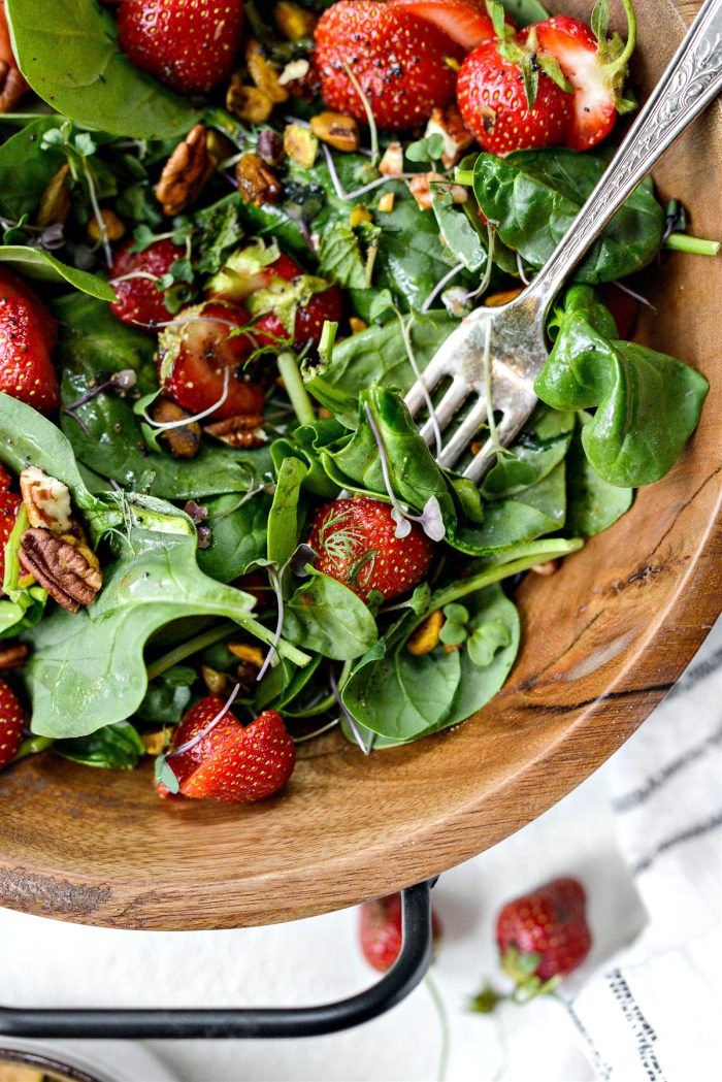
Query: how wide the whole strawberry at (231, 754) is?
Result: 1 in
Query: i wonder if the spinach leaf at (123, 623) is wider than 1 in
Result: Yes
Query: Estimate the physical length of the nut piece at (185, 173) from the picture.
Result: 1 in
